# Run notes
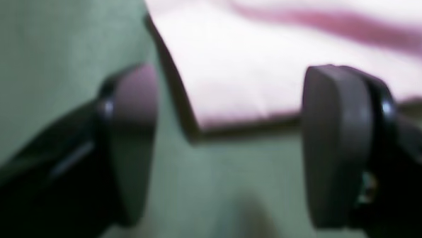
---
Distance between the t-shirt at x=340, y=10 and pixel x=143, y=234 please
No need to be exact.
Approx. 128 millimeters.

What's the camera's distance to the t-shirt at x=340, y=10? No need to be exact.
Approx. 166 millimeters.

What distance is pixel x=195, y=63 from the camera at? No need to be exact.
Approx. 161 millimeters.

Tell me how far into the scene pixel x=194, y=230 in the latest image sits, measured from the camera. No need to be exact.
Approx. 162 millimeters.

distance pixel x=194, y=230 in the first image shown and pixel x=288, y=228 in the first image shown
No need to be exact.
Approx. 40 millimeters.

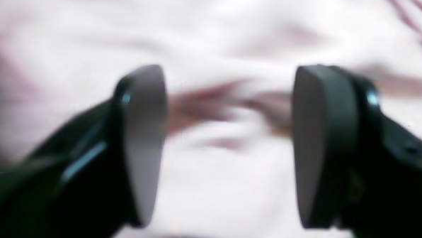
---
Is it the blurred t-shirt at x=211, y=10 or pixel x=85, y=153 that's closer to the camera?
Pixel x=85, y=153.

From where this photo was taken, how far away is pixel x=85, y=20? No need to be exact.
Approx. 213 millimeters.

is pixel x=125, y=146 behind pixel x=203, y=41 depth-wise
Nope.

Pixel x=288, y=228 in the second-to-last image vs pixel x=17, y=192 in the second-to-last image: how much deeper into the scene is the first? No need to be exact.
Approx. 99 millimeters.

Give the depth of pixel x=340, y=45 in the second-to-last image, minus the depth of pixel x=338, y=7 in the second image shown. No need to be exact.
-164 millimeters.

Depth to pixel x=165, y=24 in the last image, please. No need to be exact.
Approx. 235 millimeters.

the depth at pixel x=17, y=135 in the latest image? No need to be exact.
Approx. 182 millimeters.

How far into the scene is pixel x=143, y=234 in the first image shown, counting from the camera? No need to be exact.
Approx. 161 millimeters.

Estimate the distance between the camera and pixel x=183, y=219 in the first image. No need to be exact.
Approx. 162 millimeters.

